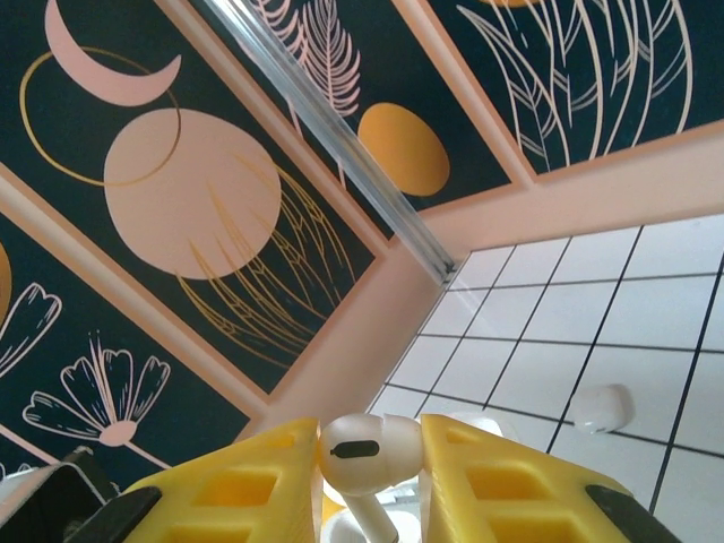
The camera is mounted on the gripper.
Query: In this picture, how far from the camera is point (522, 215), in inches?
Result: 27.5 inches
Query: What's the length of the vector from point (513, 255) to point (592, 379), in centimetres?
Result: 30.4 centimetres
